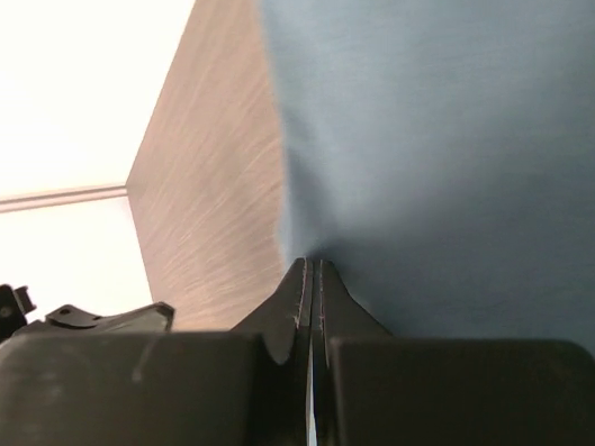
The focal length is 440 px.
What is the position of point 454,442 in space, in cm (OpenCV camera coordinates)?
(1.1, 1.5, 3.0)

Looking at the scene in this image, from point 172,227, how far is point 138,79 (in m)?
0.231

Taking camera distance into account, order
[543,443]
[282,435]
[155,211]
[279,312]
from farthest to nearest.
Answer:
[155,211] > [279,312] > [282,435] > [543,443]

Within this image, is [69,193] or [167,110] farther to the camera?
[69,193]

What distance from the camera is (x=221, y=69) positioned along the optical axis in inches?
17.38

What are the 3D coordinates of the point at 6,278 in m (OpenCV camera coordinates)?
(-0.591, 0.112, 0.924)

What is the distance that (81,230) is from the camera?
3.301 feet

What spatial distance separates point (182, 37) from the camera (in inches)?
20.63

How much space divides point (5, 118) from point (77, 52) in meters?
0.194

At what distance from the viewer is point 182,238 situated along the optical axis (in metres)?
0.683

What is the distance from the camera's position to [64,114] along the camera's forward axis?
674mm

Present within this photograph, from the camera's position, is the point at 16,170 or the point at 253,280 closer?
the point at 253,280

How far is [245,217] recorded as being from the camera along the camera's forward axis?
455 mm

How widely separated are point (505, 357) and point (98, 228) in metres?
1.094

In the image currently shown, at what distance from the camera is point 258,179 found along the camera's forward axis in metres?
0.415

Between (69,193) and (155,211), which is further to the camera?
(69,193)

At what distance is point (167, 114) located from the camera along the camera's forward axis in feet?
2.089

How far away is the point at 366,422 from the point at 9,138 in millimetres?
827

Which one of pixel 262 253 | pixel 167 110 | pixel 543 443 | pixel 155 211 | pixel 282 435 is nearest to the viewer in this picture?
pixel 543 443

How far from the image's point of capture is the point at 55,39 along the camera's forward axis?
506 millimetres

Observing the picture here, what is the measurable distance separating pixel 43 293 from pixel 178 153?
54.7 cm

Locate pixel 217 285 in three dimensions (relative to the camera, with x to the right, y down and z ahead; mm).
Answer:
(-102, 81, 577)
